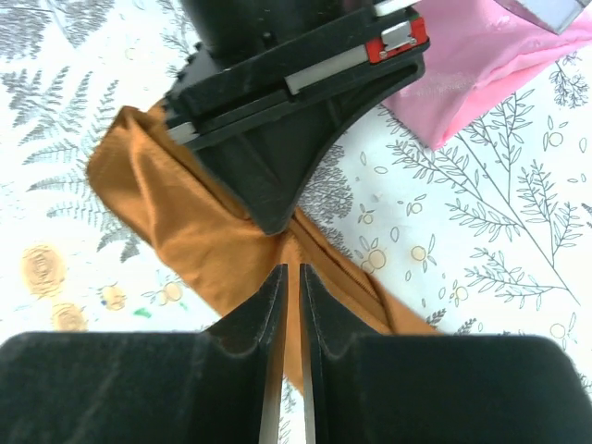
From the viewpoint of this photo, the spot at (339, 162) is 22 cm away.
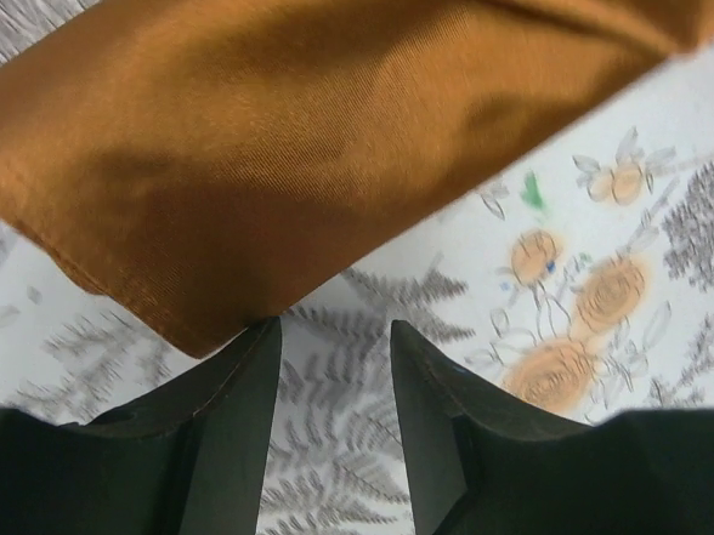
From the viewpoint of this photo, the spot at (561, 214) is 16 cm away.
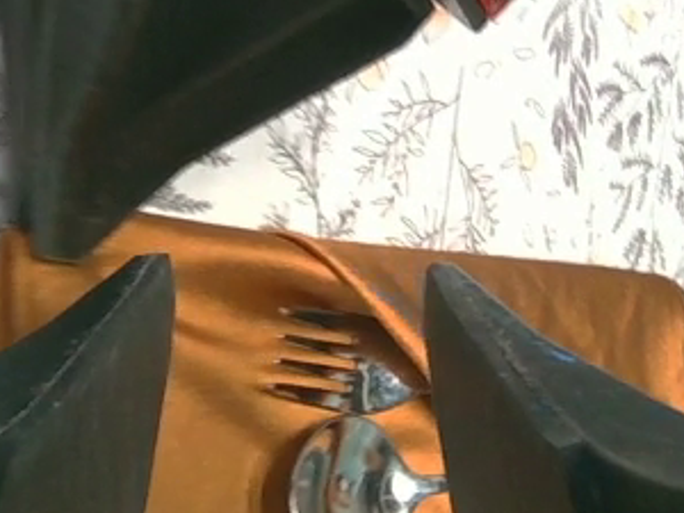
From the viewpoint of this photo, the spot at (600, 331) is 28 cm away.
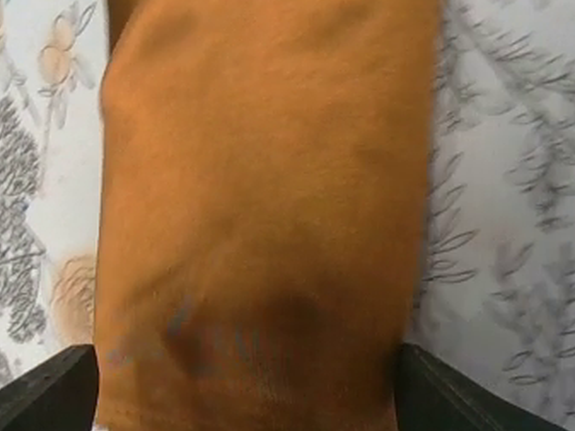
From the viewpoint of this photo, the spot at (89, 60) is 19 cm away.
